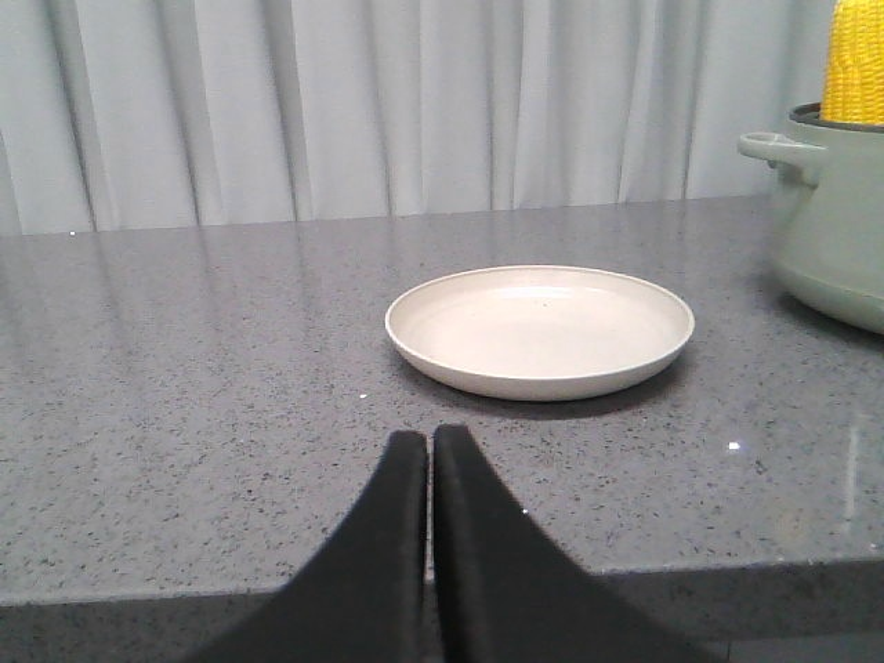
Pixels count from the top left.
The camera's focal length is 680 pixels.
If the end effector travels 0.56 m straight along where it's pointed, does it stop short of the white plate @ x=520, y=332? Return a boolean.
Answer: False
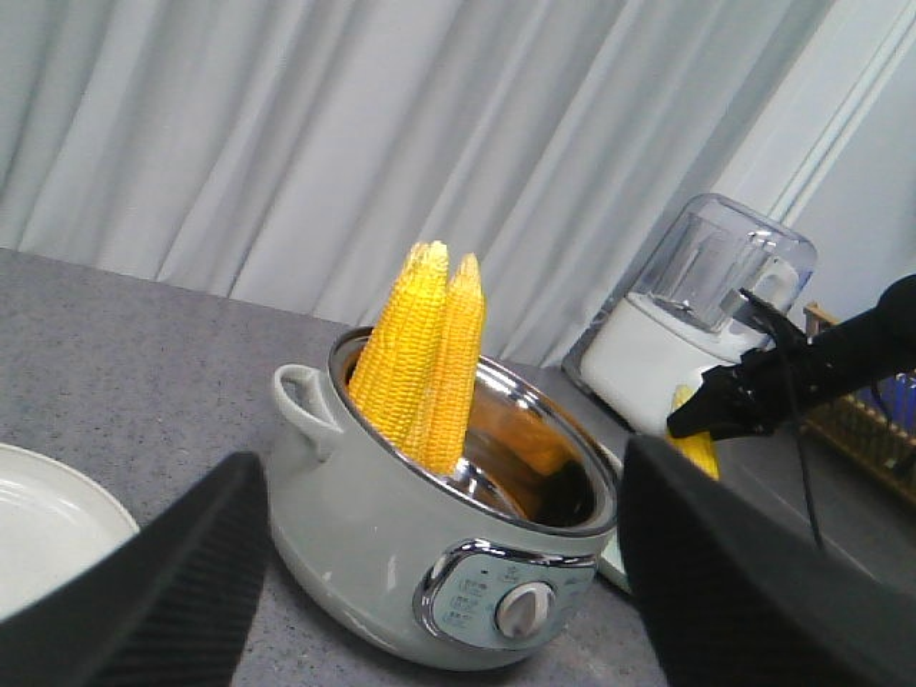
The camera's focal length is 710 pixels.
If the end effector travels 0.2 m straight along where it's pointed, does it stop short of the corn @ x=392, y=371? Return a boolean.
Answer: True
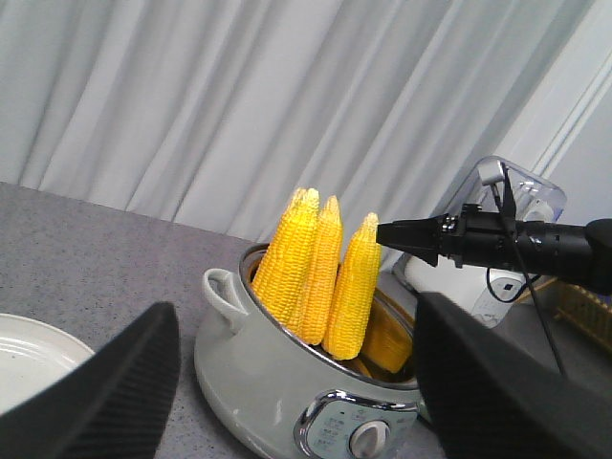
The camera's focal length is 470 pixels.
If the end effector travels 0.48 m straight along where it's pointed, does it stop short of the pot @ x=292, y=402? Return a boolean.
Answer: False
